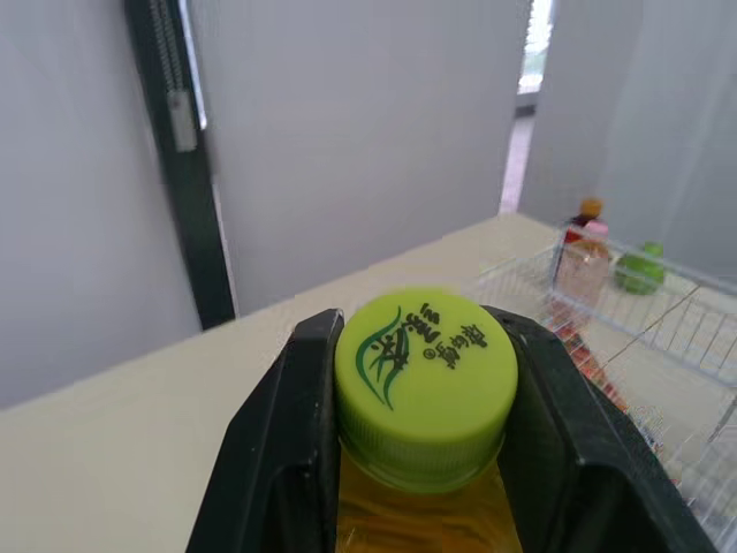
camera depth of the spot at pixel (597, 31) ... 86.8 cm
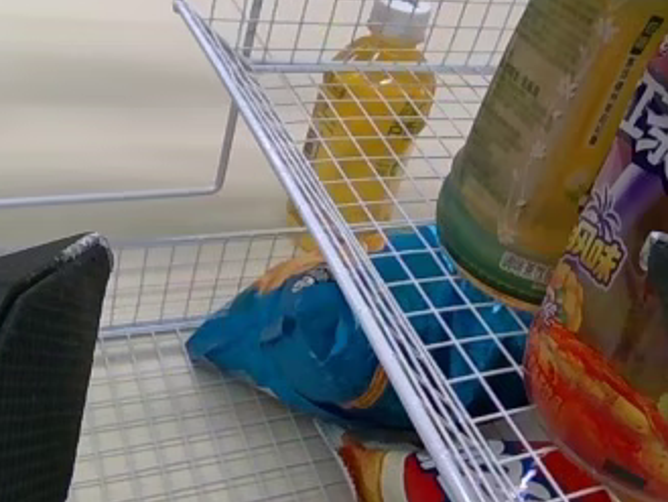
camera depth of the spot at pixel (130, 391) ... 35.6 cm
